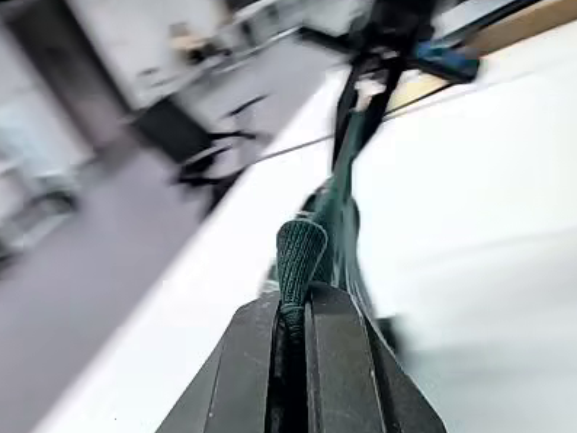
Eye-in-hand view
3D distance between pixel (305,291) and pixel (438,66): 30.7 centimeters.
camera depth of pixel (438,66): 34.6 centimeters.
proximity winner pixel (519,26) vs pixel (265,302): Pixel (265,302).
